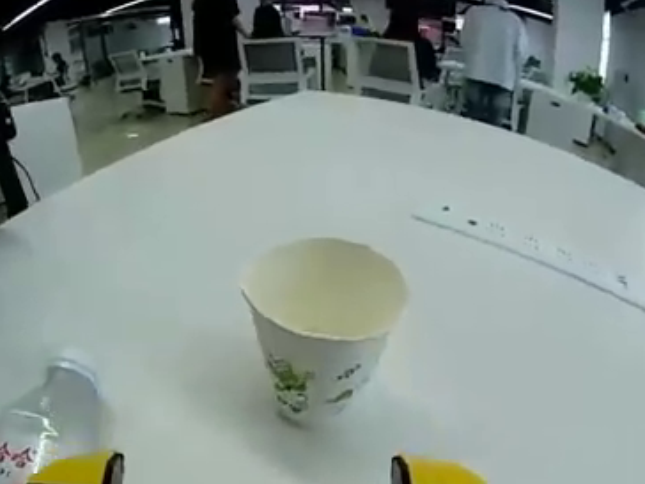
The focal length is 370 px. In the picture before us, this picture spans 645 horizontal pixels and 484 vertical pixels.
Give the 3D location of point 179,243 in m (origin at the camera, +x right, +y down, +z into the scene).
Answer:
(-0.128, 0.000, 0.322)

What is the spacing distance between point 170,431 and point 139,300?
120mm

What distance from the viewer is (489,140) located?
69.3 centimetres

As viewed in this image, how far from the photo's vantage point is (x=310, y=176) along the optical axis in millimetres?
462

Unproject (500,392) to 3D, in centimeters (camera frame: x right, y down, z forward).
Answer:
(11.7, 8.9, 20.4)

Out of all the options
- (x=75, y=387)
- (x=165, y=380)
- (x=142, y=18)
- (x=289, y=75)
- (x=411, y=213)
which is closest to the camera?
(x=75, y=387)

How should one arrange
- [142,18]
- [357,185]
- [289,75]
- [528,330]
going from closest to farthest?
1. [528,330]
2. [357,185]
3. [289,75]
4. [142,18]

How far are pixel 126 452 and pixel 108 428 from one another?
0.021 meters

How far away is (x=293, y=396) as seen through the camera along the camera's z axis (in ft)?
0.538

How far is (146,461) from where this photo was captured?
0.150m

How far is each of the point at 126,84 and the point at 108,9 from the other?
1681mm

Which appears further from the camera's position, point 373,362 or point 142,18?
point 142,18

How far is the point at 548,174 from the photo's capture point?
574 mm

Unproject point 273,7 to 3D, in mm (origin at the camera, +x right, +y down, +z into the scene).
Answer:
(-258, -1705, 2306)

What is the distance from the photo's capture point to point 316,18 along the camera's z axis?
10.214 ft

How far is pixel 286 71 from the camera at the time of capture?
2.554m

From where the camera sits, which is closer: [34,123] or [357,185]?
[357,185]

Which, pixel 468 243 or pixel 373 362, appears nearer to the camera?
pixel 373 362

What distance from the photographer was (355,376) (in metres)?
0.152

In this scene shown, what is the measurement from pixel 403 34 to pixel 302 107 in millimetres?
2194

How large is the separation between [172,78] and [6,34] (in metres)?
2.927

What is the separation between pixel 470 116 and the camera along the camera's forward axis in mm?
2498

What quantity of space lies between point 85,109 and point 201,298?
5.091m
